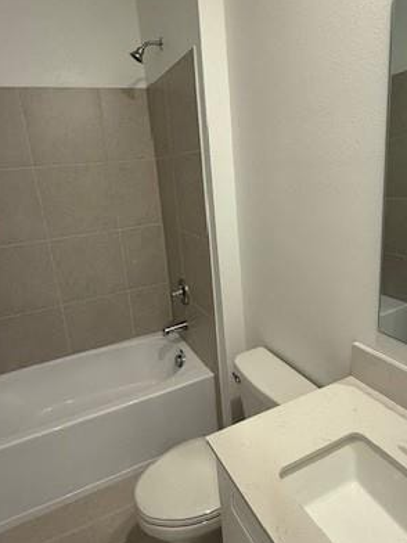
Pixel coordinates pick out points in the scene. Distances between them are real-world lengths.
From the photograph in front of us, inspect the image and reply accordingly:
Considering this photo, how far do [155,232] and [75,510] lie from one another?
1510 mm

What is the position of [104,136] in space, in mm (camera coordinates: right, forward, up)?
(-571, 2017, 786)

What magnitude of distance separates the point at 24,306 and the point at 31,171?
2.54ft

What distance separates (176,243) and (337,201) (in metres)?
1.19

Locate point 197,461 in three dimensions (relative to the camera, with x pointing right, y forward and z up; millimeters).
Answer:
(-23, 1389, -734)

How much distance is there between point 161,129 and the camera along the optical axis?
1925mm

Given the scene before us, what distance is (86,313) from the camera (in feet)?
7.27

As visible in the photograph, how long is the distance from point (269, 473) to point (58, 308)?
173 centimetres

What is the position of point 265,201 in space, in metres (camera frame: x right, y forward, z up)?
(0.23, 1.31, 0.27)

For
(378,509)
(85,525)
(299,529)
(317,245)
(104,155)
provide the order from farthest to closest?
(104,155) → (85,525) → (317,245) → (378,509) → (299,529)

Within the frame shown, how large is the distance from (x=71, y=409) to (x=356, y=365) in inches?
70.8

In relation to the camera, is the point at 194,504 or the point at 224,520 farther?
the point at 194,504

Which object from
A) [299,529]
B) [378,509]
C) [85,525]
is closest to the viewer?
[299,529]

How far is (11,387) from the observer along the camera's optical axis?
2093mm

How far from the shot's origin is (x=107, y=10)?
1.89 metres

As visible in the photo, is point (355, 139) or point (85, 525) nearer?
point (355, 139)

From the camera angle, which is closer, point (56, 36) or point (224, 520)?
point (224, 520)

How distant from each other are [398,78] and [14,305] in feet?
6.83

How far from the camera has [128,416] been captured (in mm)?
1752

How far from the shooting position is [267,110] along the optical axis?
1182 mm

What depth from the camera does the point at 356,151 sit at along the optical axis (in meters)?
0.90

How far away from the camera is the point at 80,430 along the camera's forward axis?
5.51 ft

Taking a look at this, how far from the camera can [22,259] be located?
2.01 m
